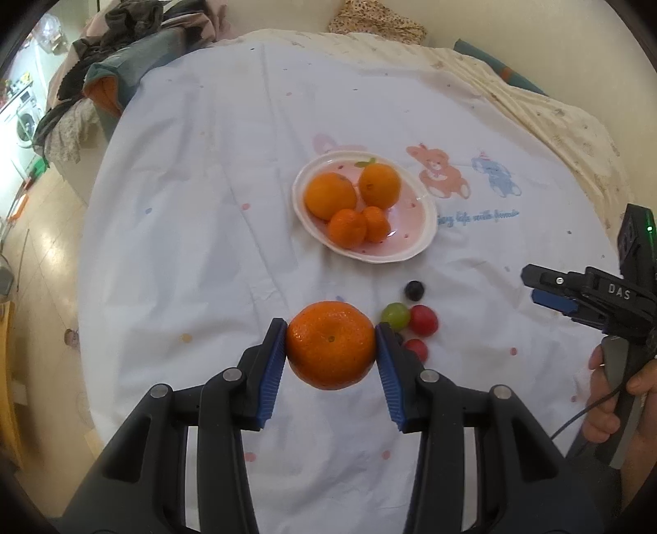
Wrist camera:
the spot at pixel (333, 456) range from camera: 6.9 in
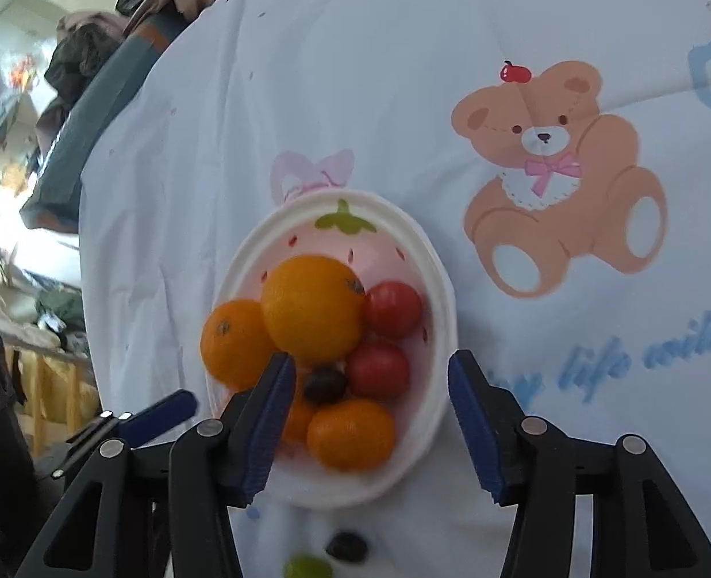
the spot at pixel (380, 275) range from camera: 8.2 in
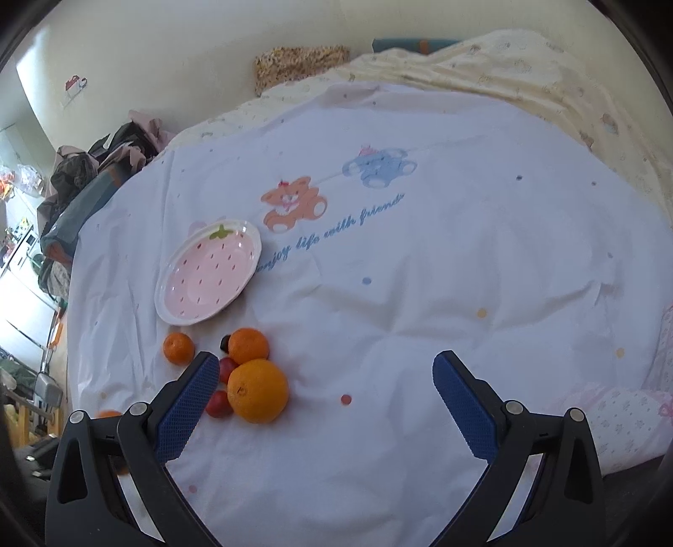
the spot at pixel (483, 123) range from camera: 16.2 in
